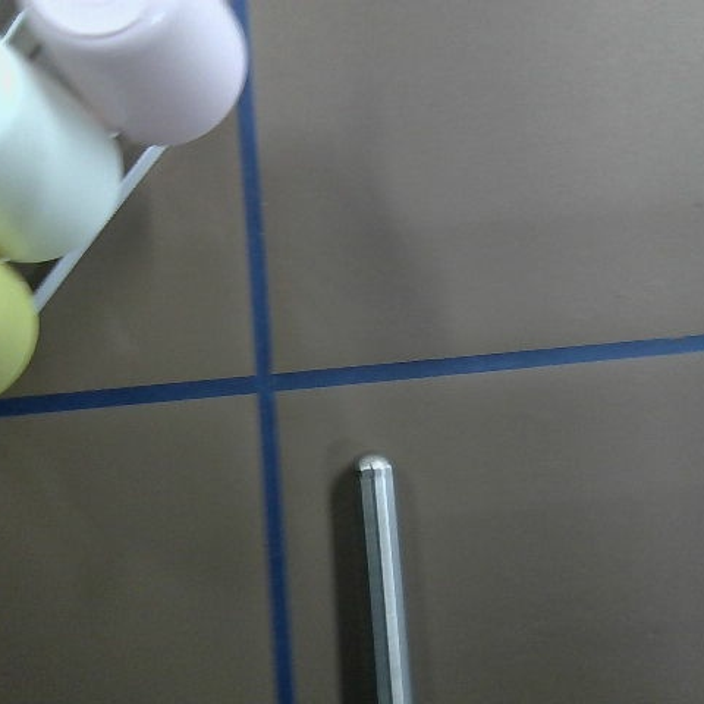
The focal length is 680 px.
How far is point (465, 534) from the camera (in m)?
0.38
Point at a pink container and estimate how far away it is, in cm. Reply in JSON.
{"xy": [159, 66], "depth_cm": 25.9}
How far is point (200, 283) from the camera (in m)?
0.38
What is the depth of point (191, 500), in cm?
37.1
